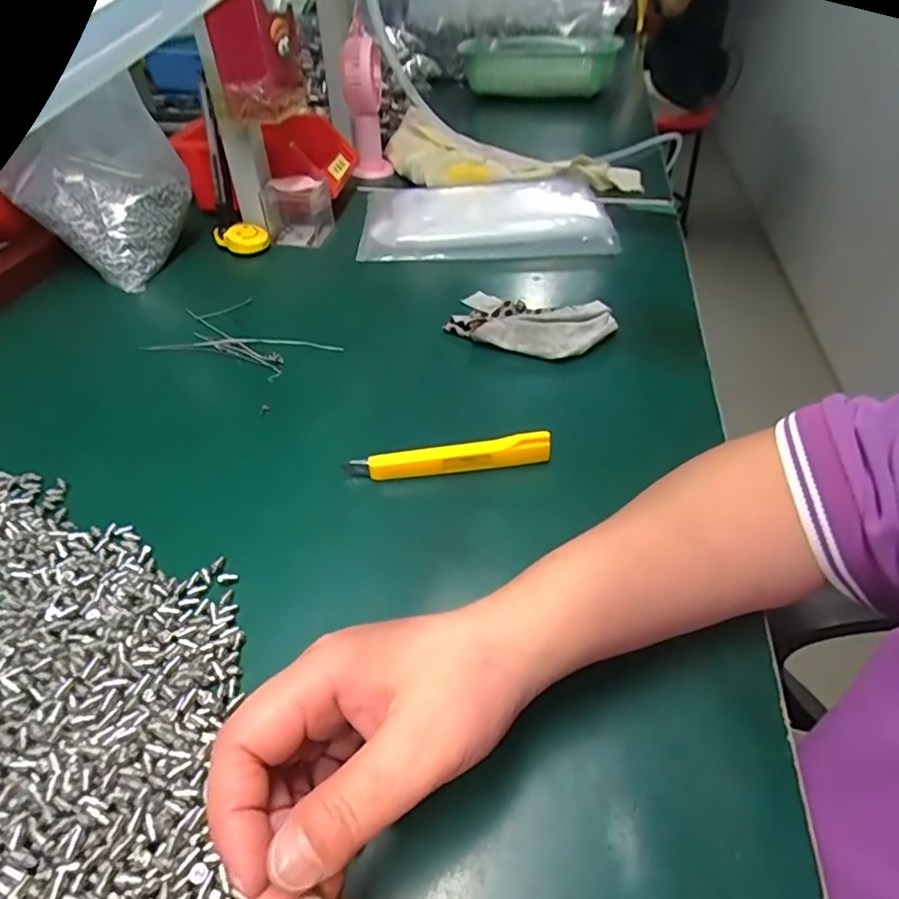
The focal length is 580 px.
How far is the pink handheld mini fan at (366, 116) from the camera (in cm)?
73.5
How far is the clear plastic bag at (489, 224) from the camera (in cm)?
62.7
